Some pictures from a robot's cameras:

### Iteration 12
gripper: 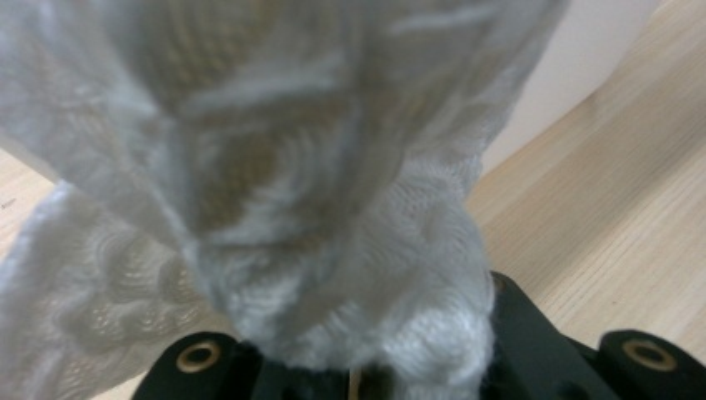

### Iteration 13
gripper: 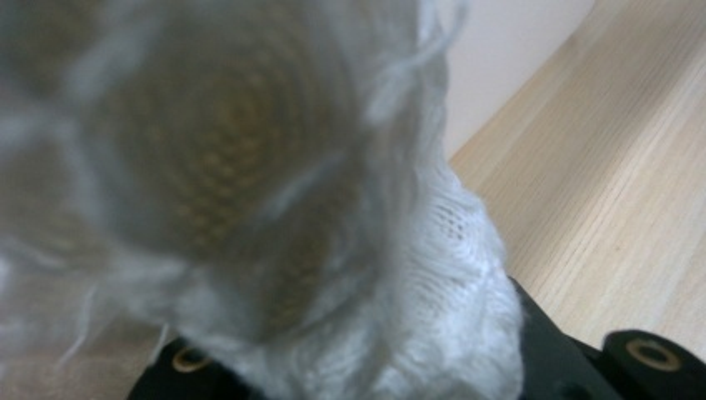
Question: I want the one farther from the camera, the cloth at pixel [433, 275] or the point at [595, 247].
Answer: point at [595, 247]

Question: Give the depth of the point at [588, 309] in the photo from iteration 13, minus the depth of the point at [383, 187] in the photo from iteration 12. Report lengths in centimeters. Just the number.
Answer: 7.5

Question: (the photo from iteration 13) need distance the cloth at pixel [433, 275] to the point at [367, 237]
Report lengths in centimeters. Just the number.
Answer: 1.4

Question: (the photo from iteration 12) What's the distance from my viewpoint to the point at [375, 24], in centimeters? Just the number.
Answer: 5.2

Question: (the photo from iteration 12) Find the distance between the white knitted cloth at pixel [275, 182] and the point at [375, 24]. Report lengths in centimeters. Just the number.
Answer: 2.8

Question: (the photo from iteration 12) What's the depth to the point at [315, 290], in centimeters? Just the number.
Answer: 6.1

